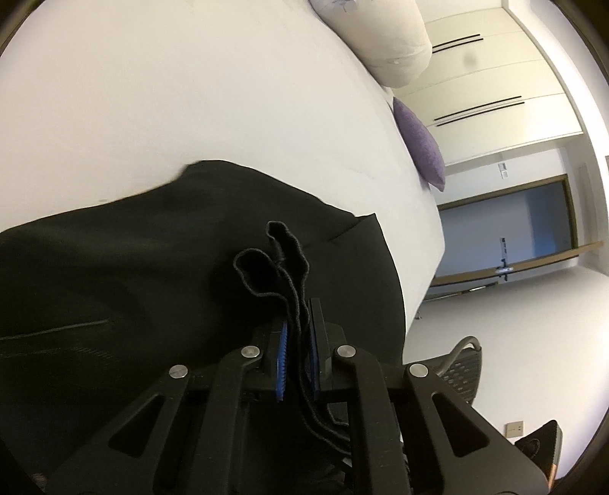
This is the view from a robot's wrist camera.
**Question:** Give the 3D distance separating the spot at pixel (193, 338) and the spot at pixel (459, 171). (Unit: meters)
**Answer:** 3.094 metres

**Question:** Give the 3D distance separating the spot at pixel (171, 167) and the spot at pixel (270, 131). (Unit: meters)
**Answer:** 0.147 metres

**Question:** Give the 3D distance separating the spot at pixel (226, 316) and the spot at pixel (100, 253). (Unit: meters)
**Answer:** 0.093 metres

